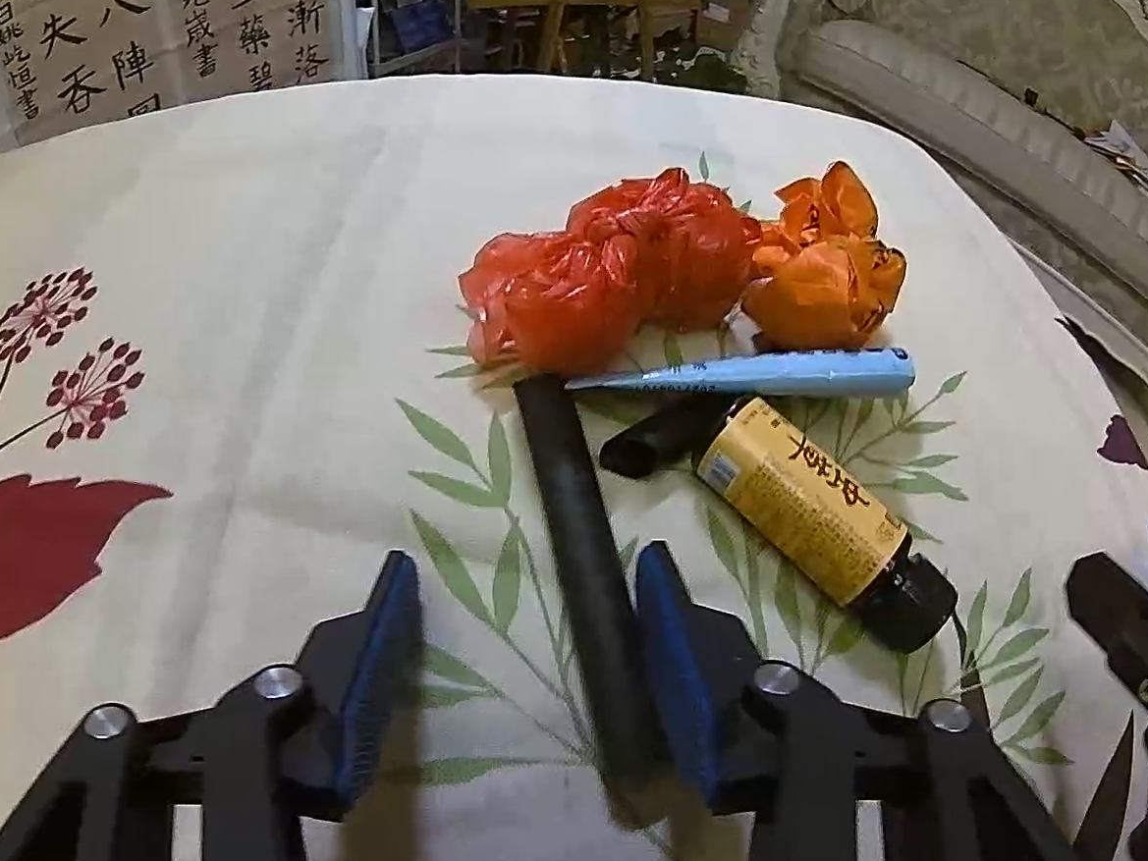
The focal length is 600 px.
1. Reading the picture upward from its lower edge, which comes last, the thin black tube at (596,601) or the bottle at (760,463)?
the bottle
2. To centre the bottle at (760,463), which direction would be productive to pan, left or right?
right
3. With y measured upward from the image's bottom edge, is the y of the thin black tube less than the y of the bottle at (760,463)?
yes
